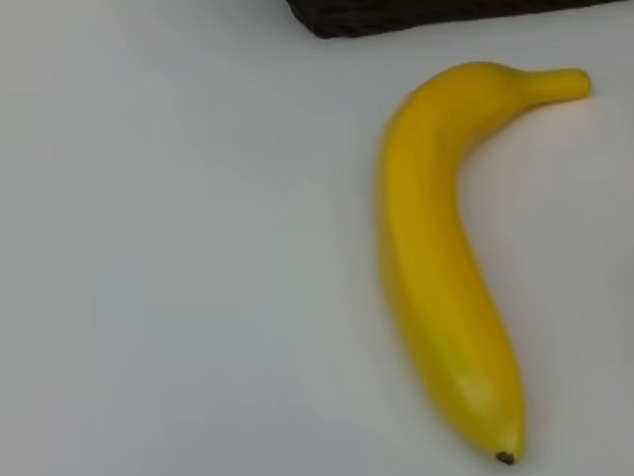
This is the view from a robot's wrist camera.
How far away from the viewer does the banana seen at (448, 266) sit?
Around 15.8 inches.
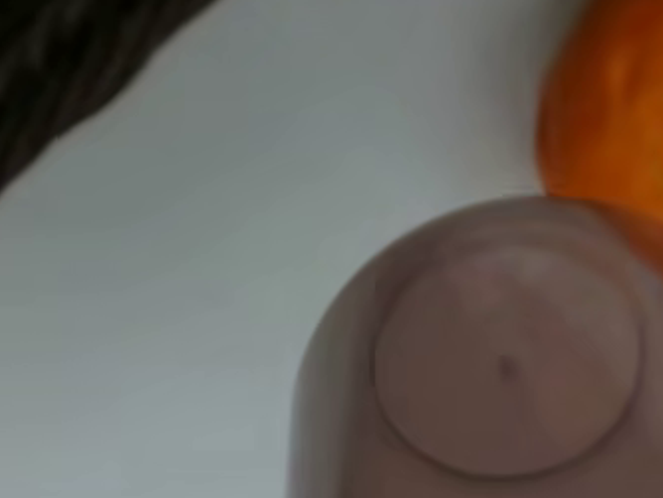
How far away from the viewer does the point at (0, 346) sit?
Around 12.0 inches.
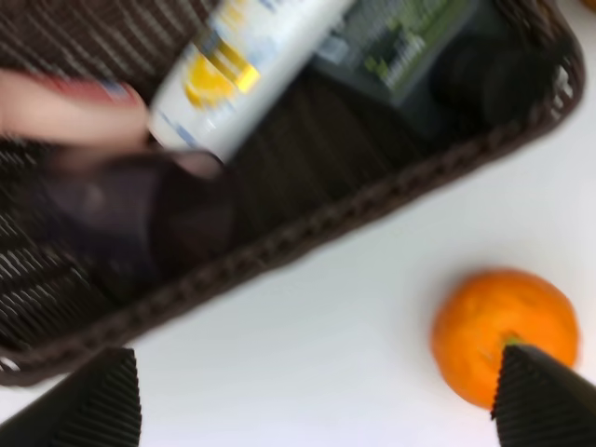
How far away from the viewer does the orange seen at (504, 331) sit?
Around 10.7 inches.
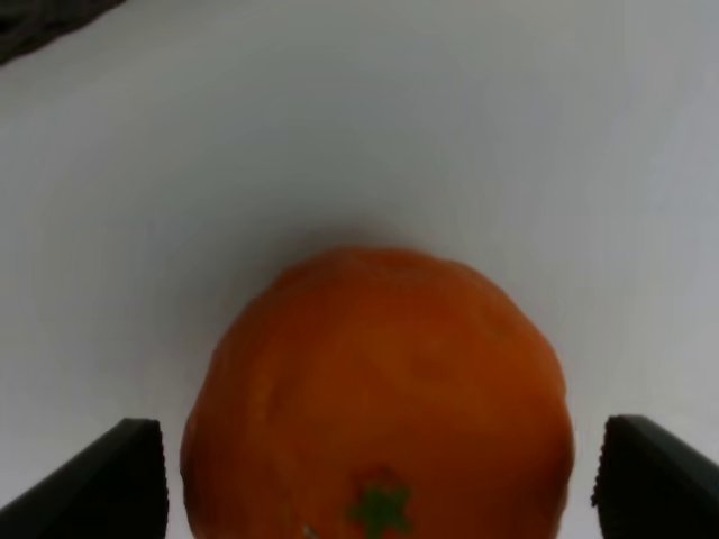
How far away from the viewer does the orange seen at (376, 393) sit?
Around 4.1 inches.
